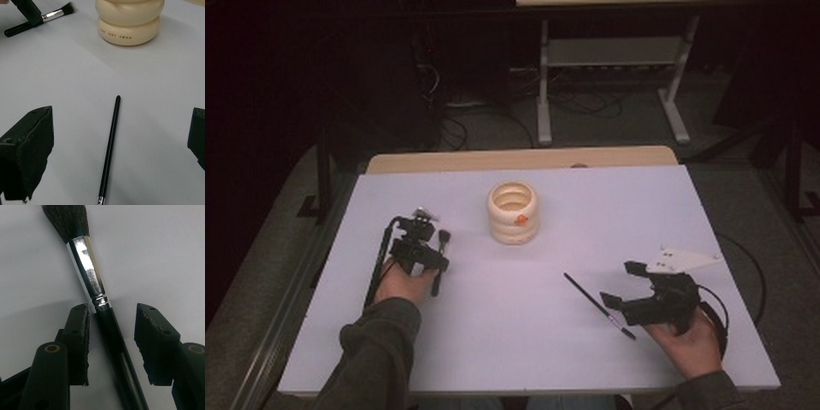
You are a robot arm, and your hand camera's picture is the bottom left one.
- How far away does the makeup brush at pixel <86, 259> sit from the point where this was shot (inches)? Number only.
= 3.7
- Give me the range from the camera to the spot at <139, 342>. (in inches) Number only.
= 3.6
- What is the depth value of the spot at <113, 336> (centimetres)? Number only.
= 9.5
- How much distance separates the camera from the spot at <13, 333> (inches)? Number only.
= 4.4
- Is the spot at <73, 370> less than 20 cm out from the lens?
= yes
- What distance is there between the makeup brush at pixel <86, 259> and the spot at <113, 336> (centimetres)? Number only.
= 4.1
